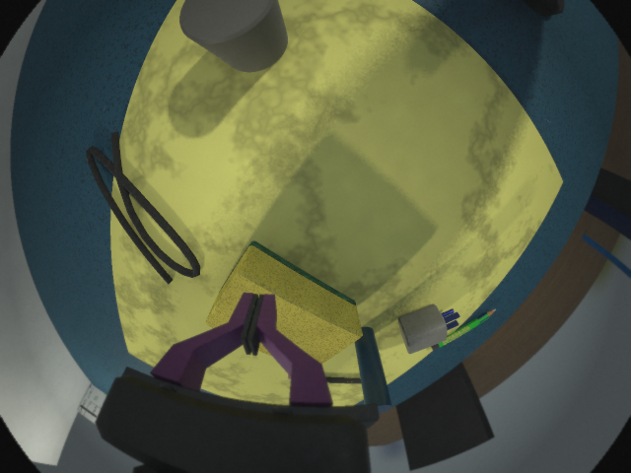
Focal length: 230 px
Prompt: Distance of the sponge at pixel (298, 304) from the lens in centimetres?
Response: 13 cm

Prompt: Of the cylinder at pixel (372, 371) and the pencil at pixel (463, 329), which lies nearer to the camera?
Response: The cylinder

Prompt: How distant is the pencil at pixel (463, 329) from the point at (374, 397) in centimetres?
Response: 15 cm

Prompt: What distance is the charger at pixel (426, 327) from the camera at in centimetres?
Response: 16 cm

